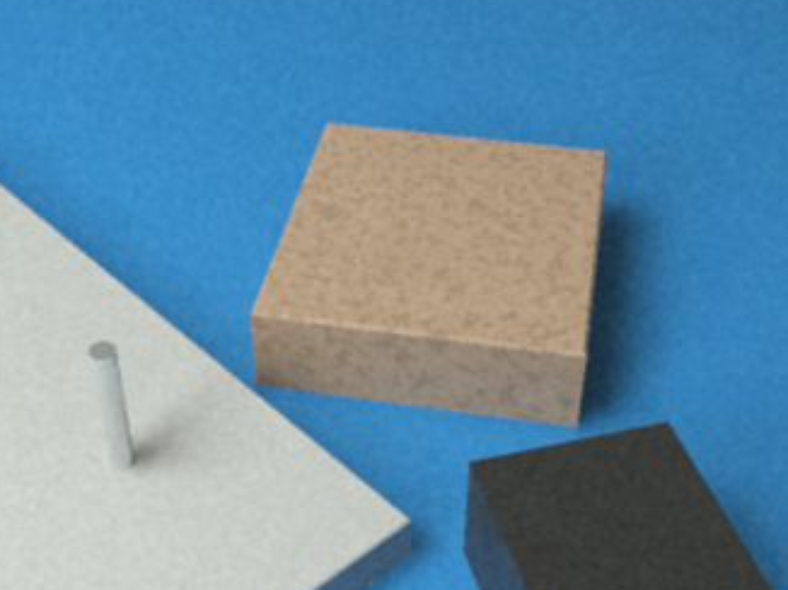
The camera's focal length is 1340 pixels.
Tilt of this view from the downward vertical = 50°
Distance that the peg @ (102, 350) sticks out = 3.1cm
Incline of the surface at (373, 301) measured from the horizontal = 0°
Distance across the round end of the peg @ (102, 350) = 0.5cm
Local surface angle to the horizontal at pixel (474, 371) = 90°
